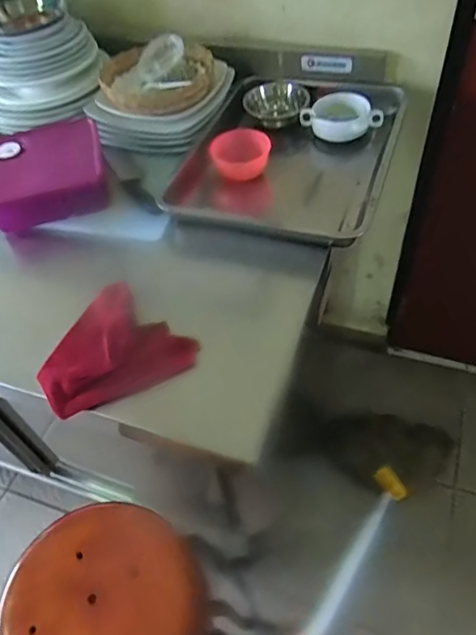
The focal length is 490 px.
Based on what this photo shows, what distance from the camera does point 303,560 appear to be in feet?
4.002

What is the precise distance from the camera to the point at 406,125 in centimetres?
102.9

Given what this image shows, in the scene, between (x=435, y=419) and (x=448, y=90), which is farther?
(x=435, y=419)

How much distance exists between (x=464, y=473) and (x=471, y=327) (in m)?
0.783

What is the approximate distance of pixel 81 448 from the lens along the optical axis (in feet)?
4.158

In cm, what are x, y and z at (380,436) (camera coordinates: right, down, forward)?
(38.1, 32.0, 132.8)

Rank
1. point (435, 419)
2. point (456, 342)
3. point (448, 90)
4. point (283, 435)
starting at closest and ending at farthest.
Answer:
point (448, 90) → point (283, 435) → point (435, 419) → point (456, 342)

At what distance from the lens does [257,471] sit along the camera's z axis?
1257 mm

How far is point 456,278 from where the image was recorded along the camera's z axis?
6.899 feet

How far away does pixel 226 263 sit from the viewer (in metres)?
0.804

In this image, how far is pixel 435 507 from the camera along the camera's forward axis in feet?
4.189

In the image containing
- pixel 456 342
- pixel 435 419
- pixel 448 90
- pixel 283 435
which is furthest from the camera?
pixel 456 342

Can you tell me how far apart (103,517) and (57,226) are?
1.563 ft

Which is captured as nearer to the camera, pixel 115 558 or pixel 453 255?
pixel 115 558

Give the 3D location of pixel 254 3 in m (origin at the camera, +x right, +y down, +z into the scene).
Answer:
(0.031, -0.595, 0.939)

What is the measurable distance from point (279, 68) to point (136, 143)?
1.247 feet

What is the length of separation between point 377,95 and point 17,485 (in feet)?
4.436

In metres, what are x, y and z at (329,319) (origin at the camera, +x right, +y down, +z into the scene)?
(0.281, 0.006, 1.514)

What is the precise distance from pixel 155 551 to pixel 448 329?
1.965 meters

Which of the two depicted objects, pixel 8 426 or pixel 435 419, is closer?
pixel 8 426

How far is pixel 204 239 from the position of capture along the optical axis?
0.791 m

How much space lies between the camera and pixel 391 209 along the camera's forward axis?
1186 mm

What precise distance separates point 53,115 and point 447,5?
775 mm
